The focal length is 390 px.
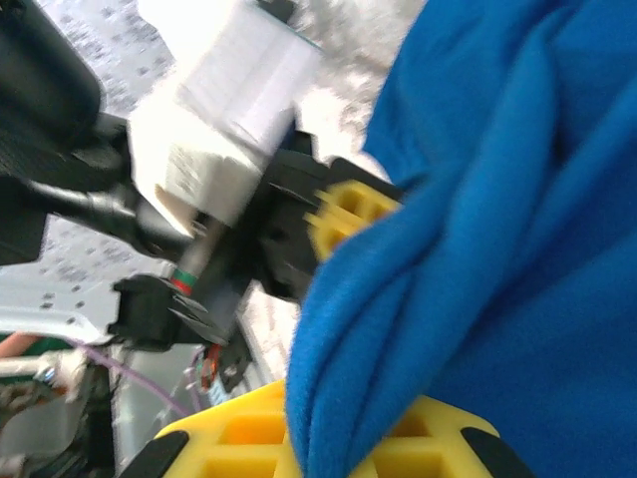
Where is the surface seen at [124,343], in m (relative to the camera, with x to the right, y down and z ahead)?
(-0.221, 0.119, 0.439)

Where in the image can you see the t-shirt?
(468,240)

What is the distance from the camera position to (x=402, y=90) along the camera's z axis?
28.7cm

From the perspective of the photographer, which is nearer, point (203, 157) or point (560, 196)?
point (203, 157)

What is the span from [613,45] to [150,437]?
0.82 metres

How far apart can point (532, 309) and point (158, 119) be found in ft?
0.52

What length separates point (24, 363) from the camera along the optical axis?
120.7 centimetres

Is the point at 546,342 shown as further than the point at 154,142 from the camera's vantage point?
Yes

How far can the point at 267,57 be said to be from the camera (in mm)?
95

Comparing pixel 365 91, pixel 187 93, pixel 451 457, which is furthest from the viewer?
pixel 365 91

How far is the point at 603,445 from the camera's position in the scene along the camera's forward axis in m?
0.15

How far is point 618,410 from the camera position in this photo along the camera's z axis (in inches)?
5.93

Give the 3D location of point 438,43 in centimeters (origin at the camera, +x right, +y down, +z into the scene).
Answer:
(8.4, -13.7, 27.1)

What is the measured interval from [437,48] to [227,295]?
0.763 feet

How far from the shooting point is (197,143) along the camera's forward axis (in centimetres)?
9.8

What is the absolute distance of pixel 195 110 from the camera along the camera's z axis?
0.09 metres

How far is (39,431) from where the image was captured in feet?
5.76

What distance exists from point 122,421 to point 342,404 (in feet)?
3.29
